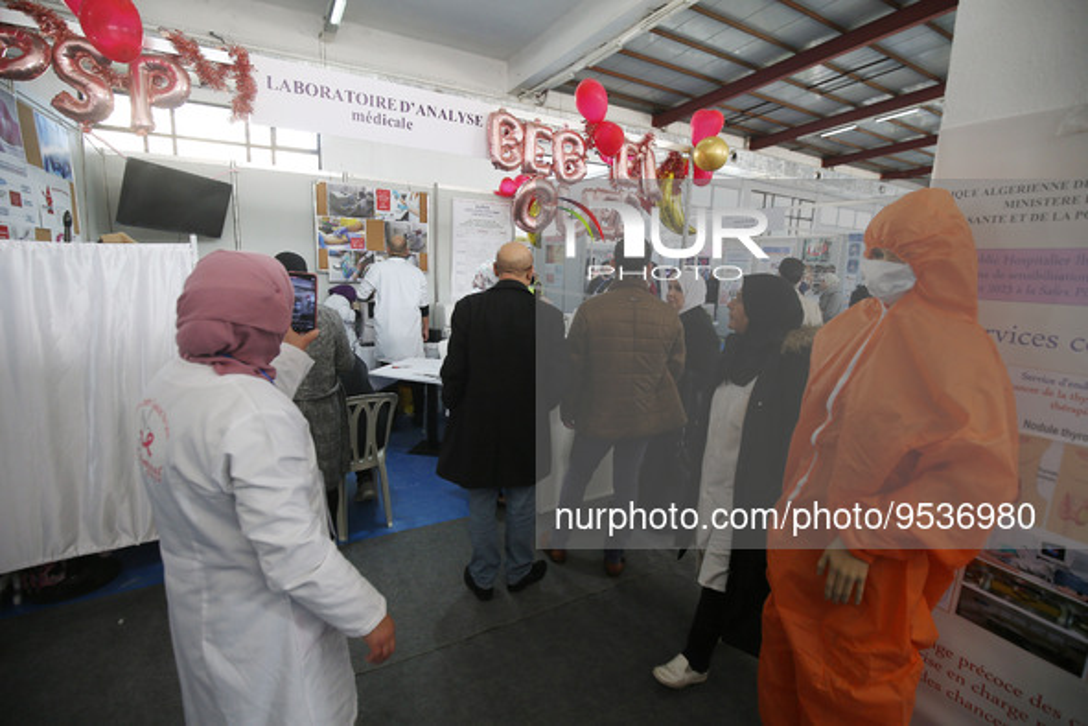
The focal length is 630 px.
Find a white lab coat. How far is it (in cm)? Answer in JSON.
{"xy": [720, 481], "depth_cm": 227.0}
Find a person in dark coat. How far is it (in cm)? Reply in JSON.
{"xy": [746, 467], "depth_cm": 220.0}
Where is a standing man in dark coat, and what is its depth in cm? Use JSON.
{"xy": [501, 415], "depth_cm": 296.7}
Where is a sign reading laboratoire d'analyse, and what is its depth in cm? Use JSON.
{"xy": [367, 109], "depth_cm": 392.7}
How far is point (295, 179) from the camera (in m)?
5.57
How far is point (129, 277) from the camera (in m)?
3.04
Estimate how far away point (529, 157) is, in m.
4.60
